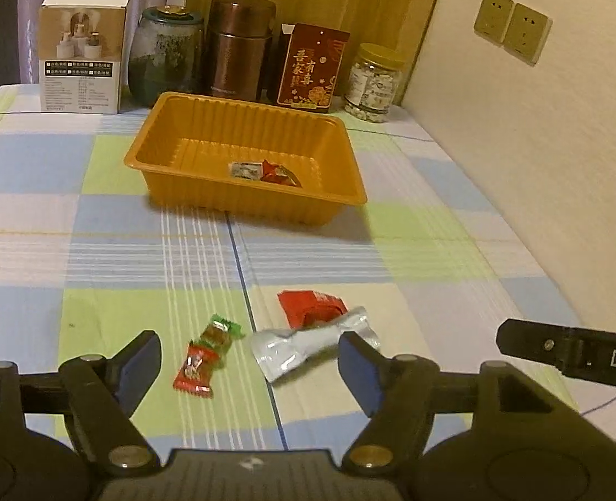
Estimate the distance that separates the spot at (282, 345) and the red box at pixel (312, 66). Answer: 52.7 cm
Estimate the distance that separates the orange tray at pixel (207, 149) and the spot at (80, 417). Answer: 55.0 cm
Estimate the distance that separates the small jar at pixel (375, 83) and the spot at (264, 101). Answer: 21.6 cm
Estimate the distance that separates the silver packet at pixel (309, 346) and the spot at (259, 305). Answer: 7.5 cm
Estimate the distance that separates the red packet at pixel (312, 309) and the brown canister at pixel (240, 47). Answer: 46.4 cm
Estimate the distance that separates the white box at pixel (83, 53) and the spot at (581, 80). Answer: 75.1 cm
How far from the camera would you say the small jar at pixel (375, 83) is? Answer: 74.1 cm
